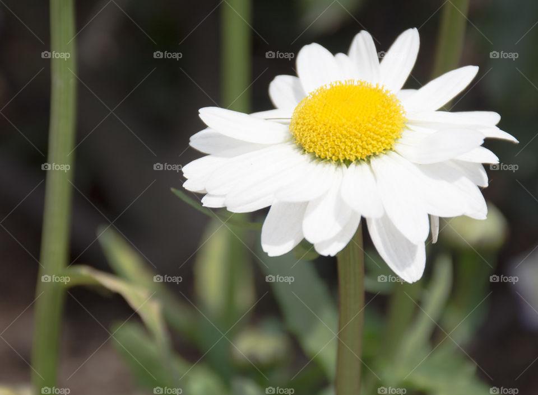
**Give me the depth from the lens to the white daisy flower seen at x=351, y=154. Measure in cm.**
14.2 centimeters.

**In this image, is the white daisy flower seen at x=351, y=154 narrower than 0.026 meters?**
No.

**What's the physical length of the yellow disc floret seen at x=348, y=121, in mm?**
20 millimeters.

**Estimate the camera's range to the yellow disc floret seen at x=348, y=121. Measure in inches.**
5.6 inches.

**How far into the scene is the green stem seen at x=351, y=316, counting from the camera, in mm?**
146 millimeters.

